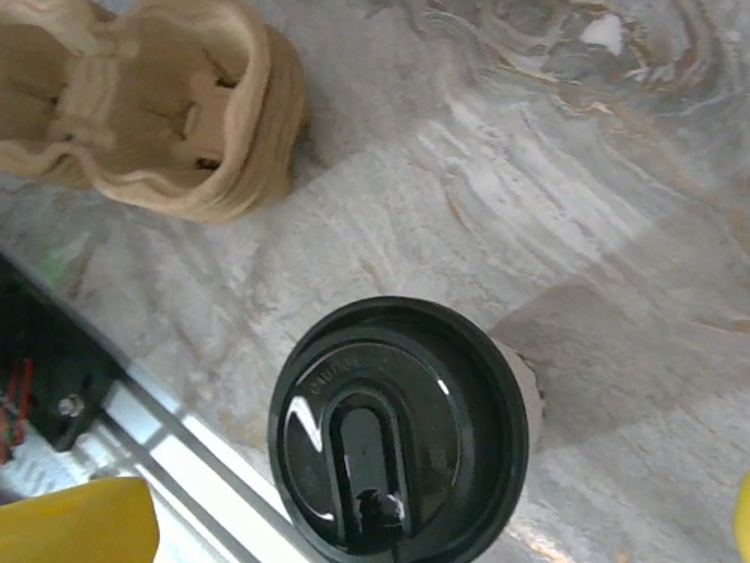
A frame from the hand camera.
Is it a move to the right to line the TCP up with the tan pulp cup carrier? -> No.
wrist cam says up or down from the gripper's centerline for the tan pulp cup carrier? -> I'd say up.
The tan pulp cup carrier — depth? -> I'd say 32.1 centimeters.
